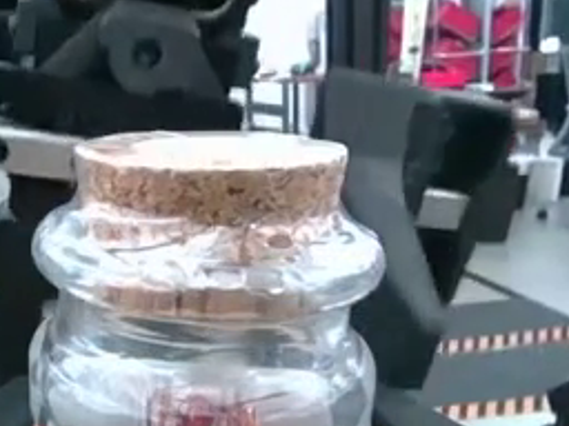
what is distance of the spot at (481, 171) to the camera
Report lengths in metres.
It's about 0.195 m away.
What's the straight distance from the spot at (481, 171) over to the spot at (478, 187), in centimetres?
Around 0.4 cm.
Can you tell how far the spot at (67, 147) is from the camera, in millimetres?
It's roughly 156 mm from the lens.
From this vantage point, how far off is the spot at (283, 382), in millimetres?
Depth: 72 mm.
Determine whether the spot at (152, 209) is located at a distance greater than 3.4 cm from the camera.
Yes.
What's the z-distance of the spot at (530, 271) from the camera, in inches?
It's 180.1 in away.
